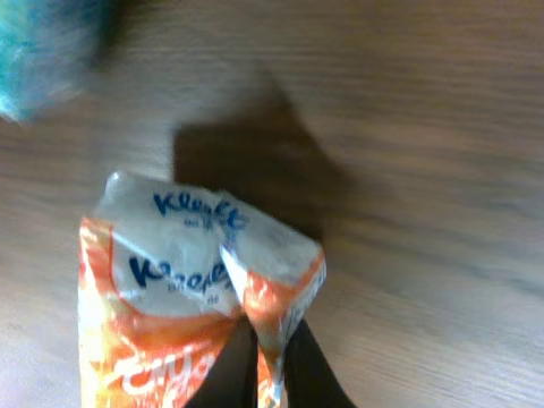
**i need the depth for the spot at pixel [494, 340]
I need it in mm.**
80 mm

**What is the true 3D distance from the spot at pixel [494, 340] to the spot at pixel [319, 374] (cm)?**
4.3 cm

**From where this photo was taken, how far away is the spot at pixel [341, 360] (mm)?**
100 mm

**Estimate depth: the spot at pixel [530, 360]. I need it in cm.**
7.9 cm

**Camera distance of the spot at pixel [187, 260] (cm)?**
7.3 cm

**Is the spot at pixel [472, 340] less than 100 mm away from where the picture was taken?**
Yes

